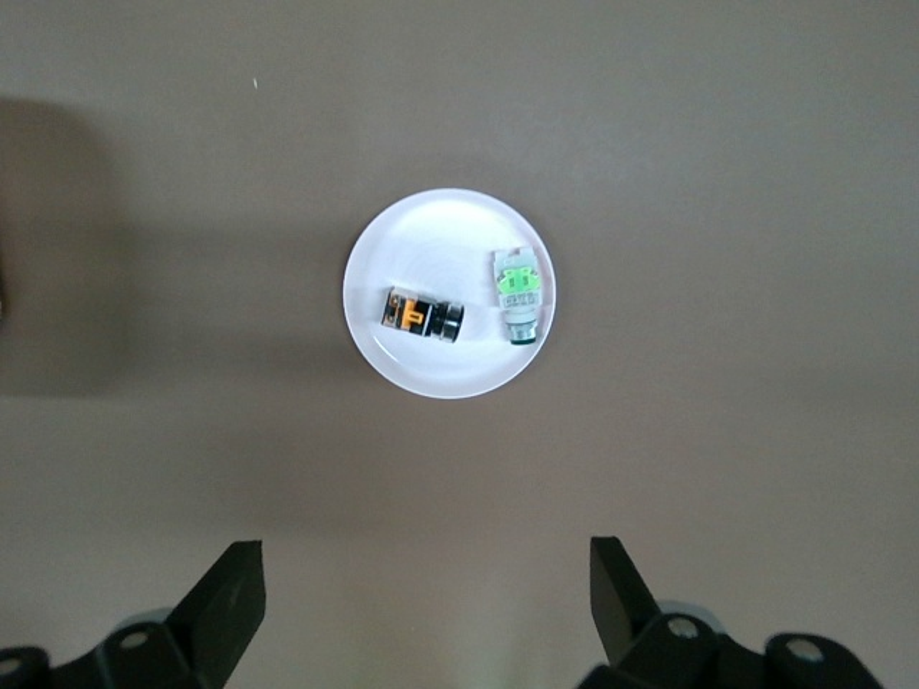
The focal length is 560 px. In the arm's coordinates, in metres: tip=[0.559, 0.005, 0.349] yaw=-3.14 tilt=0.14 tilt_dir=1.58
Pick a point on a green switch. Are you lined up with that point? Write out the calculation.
Green switch: pixel (517, 296)
Spot straight below the gripper: (445, 322)
Error right in the picture ≈ 0.061 m
Error up in the picture ≈ 0.021 m
Picture right, in the arm's axes = (cos(yaw), sin(yaw)) = (cos(-3.14), sin(-3.14)) = (-1.000, -0.002)
Picture up, in the arm's axes = (-sin(yaw), cos(yaw)) = (0.002, -1.000)
Move = error right · picture right + error up · picture up = 0.061 · (-1.000, -0.002) + 0.021 · (0.002, -1.000) = (-0.061, -0.021) m
New position = tip + move = (0.559, 0.005) + (-0.061, -0.021) = (0.498, -0.016) m
Length of the move = √((-0.061)² + (-0.021)²) = 0.065 m
Lined up (within 0.02 m)? 0.065 ≥ 0.02, so no
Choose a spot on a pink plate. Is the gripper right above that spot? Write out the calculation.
Pink plate: pixel (431, 238)
Spot straight below the gripper: (445, 322)
Error right in the picture ≈ -0.012 m
Error up in the picture ≈ 0.068 m
Picture right, in the arm's axes = (cos(yaw), sin(yaw)) = (cos(-3.14), sin(-3.14)) = (-1.000, -0.002)
Picture up, in the arm's axes = (-sin(yaw), cos(yaw)) = (0.002, -1.000)
Move = error right · picture right + error up · picture up = -0.012 · (-1.000, -0.002) + 0.068 · (0.002, -1.000) = (0.012, -0.068) m
New position = tip + move = (0.559, 0.005) + (0.012, -0.068) = (0.571, -0.063) m
Length of the move = √(0.012² + (-0.068)²) = 0.069 m
Lined up (within 0.02 m)? 0.069 ≥ 0.02, so no
